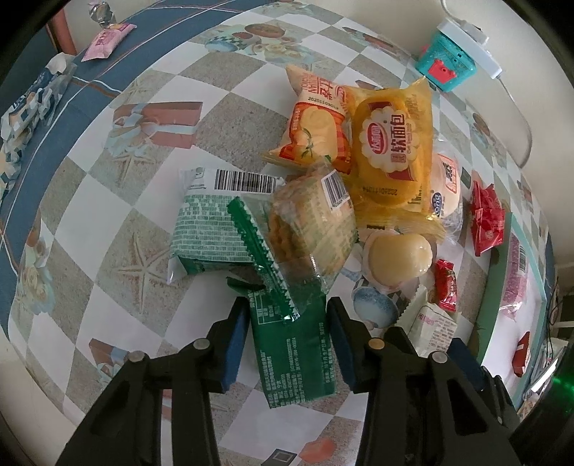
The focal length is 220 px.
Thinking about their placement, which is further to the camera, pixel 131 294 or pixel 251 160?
pixel 251 160

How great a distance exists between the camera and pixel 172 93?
14.2 cm

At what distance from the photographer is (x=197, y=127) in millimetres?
142

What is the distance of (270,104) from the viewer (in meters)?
0.156

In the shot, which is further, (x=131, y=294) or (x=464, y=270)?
(x=464, y=270)

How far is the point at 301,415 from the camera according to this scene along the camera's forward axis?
0.406ft

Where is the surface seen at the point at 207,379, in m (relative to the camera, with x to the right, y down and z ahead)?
(-0.028, 0.047, 0.064)

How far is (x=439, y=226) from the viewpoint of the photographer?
0.126 m

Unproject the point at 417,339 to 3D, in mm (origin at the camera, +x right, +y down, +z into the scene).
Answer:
(93, 66, 127)

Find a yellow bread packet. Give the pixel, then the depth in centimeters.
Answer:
(390,143), 10.7 centimeters

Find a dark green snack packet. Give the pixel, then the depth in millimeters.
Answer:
[292,354], 106 millimeters

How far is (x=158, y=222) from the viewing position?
5.02 inches

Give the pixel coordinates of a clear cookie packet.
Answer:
[308,222]

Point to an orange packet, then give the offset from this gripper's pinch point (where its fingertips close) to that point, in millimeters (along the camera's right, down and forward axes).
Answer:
[316, 121], offset (19, -111, -12)

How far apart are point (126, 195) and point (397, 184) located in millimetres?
177

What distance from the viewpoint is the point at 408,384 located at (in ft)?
0.209

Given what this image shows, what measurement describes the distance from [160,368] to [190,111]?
0.178m

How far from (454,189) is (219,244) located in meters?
0.174

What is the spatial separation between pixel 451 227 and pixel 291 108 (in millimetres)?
163

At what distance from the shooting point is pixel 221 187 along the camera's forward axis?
4.36 inches

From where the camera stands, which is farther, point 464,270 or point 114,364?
point 464,270
